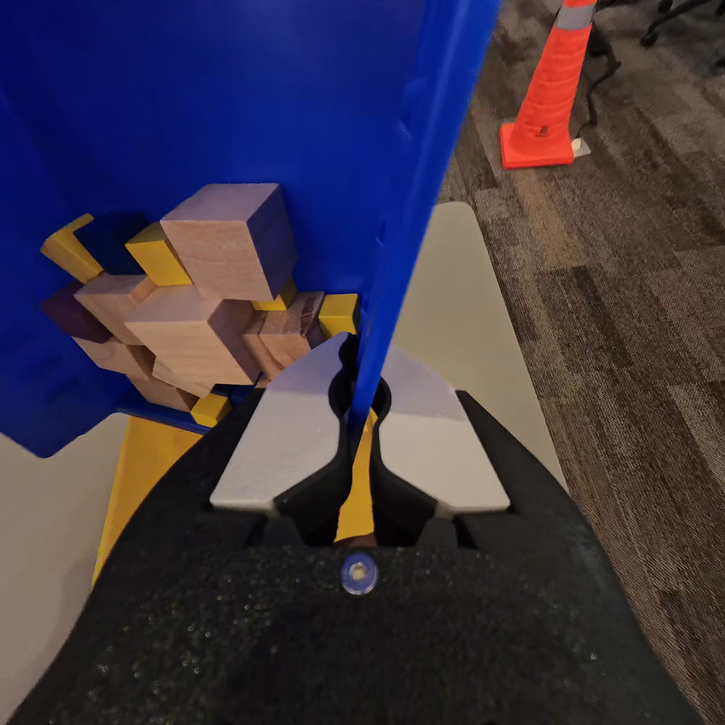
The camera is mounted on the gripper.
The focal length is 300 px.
> Distance of the point at (501,206) from the lens in millimeters?
1342 mm
> Quick one: the point at (387,463) or the point at (492,294), which is farther out from the camera?
the point at (492,294)
> i need the depth for the point at (144,432)
[millimeters]
273 mm
> Estimate the distance from the camera to the point at (31,230). [millimeters]
162 mm
> Give me the range from the camera to the point at (529,549). [millimeters]
56 mm
